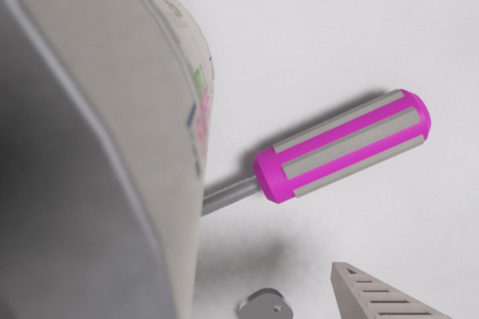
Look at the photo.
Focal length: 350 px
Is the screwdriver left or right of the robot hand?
Right.

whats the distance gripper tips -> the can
0.117 meters.

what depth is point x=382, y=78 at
0.133 meters.

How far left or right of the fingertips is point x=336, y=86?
0.039 meters to the right.

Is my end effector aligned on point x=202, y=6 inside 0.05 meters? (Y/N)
N.

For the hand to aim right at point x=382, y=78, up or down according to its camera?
Up.

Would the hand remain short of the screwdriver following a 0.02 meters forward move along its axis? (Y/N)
N.

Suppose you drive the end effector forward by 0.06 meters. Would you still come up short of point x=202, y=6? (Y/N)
N.

